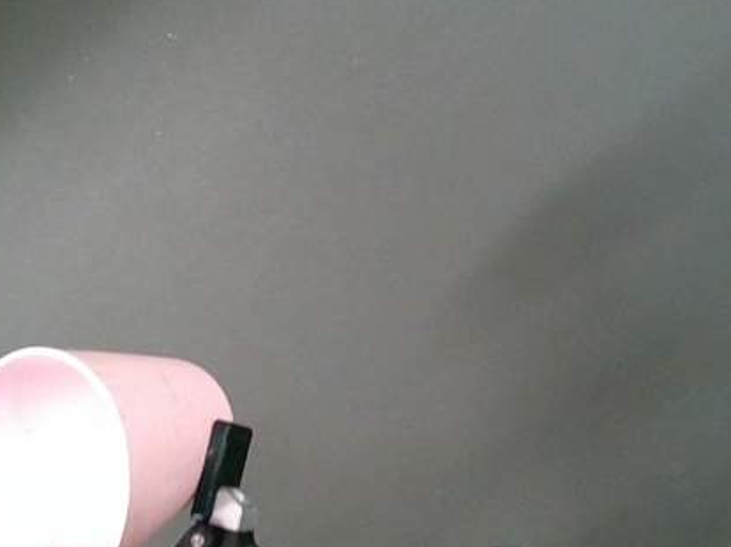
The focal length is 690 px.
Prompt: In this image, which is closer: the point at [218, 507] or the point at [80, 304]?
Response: The point at [218, 507]

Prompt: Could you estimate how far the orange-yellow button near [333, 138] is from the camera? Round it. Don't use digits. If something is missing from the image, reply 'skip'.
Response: skip

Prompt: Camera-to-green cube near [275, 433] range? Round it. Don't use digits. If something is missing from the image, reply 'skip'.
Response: skip

